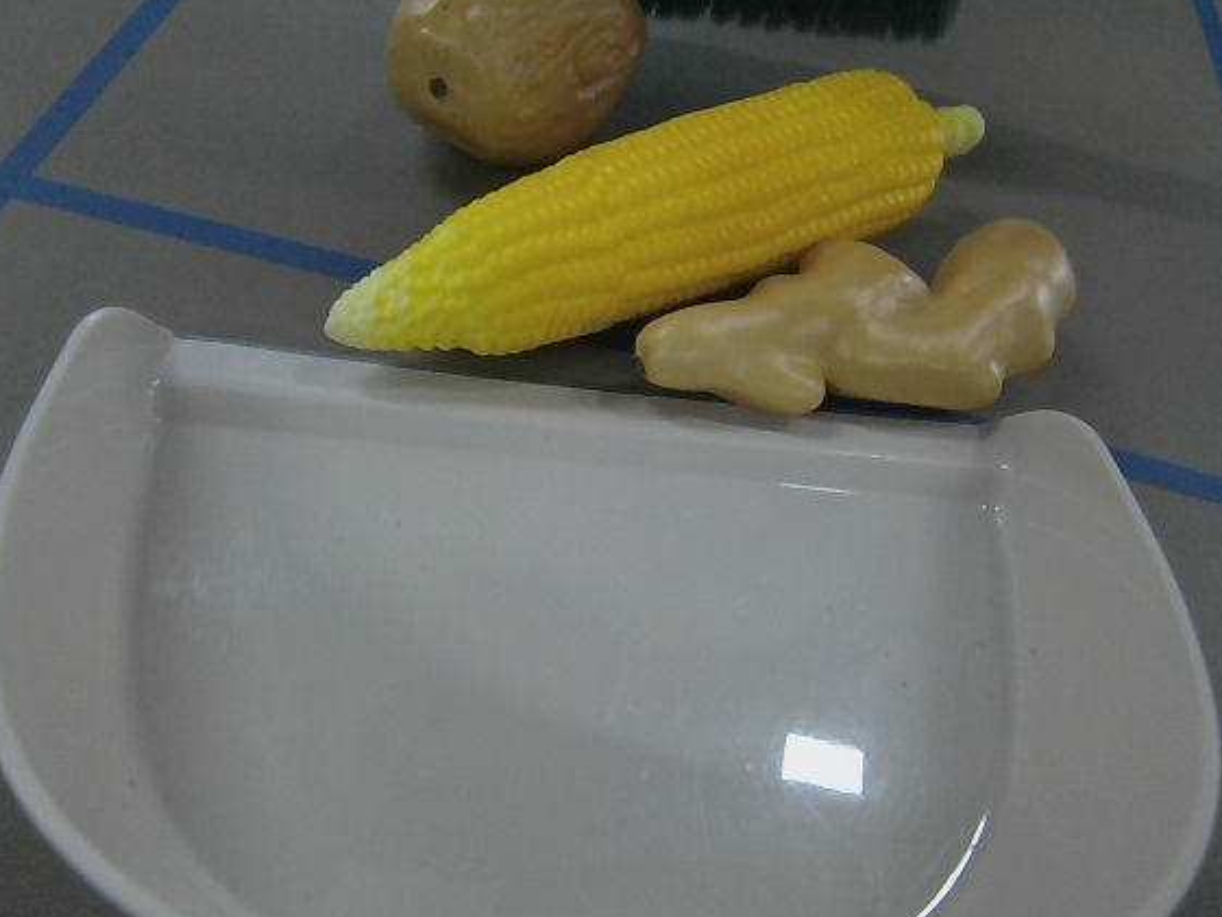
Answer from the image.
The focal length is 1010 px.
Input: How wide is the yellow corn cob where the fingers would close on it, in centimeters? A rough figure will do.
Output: 4 cm
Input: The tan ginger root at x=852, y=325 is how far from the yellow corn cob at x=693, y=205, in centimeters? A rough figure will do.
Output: 5 cm
